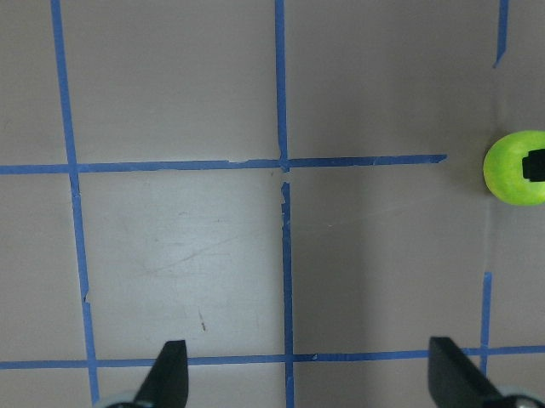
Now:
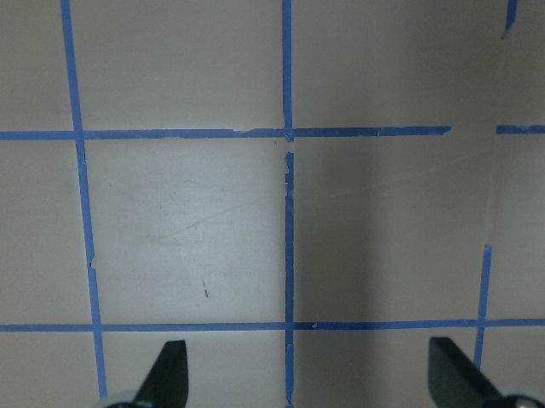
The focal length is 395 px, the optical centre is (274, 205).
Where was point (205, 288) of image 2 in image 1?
[202, 321]
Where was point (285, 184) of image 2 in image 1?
[282, 214]
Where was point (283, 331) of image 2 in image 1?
[282, 363]
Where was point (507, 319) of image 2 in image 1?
[509, 346]
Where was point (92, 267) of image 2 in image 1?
[86, 301]
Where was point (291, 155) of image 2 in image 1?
[287, 185]
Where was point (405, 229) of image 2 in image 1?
[404, 258]
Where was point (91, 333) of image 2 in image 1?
[86, 369]
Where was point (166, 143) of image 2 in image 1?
[161, 175]
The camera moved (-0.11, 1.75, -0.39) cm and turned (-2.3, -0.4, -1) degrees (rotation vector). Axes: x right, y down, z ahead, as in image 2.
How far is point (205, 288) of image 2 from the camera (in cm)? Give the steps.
In image 1: (202, 321)
Lens distortion: small
Without the rotation = (202, 321) rotated by (2.3, 0.4, 1) degrees = (204, 303)
Disparity in y = 303 − 288 = 15 px
Pixels from centre = 303 − 205 = 98 px
Depth = (focal length × move down − pixels from centre × move ahead) ÷ disparity = (395 × 1.75 − 98 × (-0.39)) ÷ 15 = (691.25 − (-38.22)) ÷ 15 = 729.47 ÷ 15 = 48.6 cm
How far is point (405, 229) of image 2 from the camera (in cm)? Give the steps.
In image 1: (404, 258)
Lens distortion: small
Without the rotation = (404, 258) rotated by (2.3, 0.4, 1) degrees = (406, 244)
Disparity in y = 244 − 229 = 15 px
Pixels from centre = 244 − 205 = 39 px
Depth = (focal length × move down − pixels from centre × move ahead) ÷ disparity = (395 × 1.75 − 39 × (-0.39)) ÷ 15 = (691.25 − (-15.21)) ÷ 15 = 706.46 ÷ 15 = 47.1 cm
